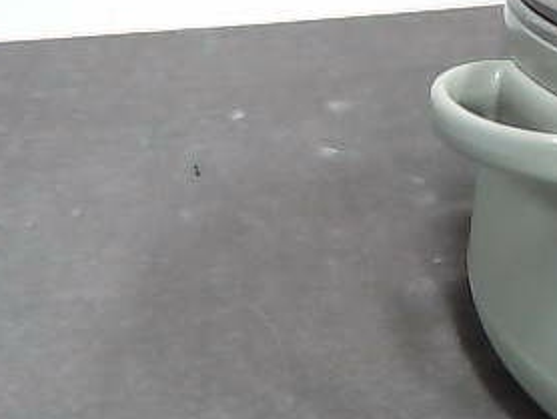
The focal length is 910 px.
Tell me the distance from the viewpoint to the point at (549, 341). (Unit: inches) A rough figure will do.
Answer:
11 in
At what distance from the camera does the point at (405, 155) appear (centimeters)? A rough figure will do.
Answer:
52 cm
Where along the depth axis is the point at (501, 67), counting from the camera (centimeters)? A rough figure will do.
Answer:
28 cm
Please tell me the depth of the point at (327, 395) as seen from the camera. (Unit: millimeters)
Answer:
330 mm
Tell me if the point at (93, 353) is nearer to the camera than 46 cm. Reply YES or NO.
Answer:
YES
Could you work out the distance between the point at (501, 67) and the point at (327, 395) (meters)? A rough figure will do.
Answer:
0.13 m
